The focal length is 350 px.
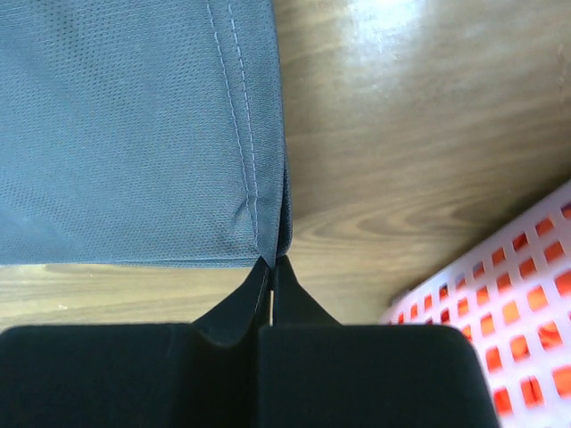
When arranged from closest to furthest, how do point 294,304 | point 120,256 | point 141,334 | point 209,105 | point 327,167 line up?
point 141,334 → point 294,304 → point 209,105 → point 327,167 → point 120,256

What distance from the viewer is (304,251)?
0.178 m

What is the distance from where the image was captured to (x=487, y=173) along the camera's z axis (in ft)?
0.452

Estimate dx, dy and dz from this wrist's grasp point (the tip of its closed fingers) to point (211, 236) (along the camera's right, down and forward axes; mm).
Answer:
(-28, -10, 9)

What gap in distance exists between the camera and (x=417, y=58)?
10.6 centimetres

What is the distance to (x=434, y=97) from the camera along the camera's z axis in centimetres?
11.5

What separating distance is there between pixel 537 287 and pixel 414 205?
0.054 meters

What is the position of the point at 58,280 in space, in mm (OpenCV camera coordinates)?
(-134, 38, 203)

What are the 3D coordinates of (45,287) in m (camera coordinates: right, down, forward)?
(-0.147, 0.043, 0.209)

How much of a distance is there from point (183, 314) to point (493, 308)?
179 millimetres

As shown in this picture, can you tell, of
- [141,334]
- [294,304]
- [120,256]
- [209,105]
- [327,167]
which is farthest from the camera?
[120,256]

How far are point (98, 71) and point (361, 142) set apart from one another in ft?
0.299

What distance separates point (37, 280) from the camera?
203 mm

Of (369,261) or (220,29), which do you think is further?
(369,261)

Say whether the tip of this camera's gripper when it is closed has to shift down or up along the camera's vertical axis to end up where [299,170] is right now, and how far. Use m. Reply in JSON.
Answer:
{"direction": "up", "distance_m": 0.038}

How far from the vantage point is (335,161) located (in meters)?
0.136

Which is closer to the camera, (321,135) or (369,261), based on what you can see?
(321,135)

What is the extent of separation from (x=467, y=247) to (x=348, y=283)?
65 mm

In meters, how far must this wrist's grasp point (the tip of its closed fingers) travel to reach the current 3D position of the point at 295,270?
0.043

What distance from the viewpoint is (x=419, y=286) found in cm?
18.0

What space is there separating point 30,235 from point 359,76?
0.532 ft

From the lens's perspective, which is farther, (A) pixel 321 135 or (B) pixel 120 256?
(B) pixel 120 256

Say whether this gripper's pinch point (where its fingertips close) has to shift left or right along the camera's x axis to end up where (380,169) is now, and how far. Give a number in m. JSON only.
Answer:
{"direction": "right", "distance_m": 0.043}

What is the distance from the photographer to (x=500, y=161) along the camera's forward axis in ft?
0.439

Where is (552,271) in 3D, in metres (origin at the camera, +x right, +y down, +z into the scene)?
(0.088, 0.018, 0.115)

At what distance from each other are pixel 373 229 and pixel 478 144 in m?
0.058

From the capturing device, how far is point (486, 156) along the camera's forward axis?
0.433ft
